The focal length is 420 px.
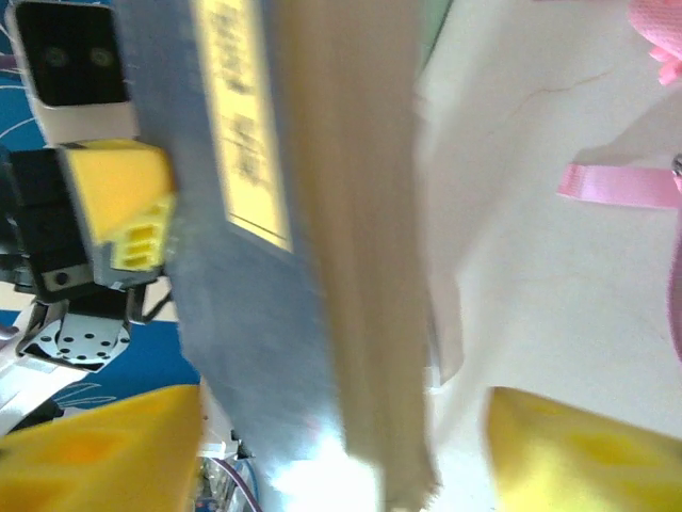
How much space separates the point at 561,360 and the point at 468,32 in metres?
0.359

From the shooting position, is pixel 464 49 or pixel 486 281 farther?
pixel 464 49

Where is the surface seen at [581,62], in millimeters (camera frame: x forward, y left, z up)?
(331, -194, 155)

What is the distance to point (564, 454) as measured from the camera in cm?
6.4

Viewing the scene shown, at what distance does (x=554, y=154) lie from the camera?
342 mm

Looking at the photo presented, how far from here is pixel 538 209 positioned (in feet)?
1.143

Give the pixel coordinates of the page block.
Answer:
(357, 268)

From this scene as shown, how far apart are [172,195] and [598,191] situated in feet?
0.972

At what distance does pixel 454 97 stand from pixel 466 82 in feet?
0.067

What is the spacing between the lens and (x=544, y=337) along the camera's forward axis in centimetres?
32.8

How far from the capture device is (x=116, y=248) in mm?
156

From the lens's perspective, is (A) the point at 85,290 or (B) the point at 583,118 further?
(B) the point at 583,118

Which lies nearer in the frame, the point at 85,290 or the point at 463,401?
the point at 85,290

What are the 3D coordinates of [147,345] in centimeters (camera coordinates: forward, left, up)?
(75.1, 34.5, -16.0)

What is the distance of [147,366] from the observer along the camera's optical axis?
761mm

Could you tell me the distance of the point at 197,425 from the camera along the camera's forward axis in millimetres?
94

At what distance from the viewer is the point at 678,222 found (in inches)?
10.12

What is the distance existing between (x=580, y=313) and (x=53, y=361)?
0.394 meters
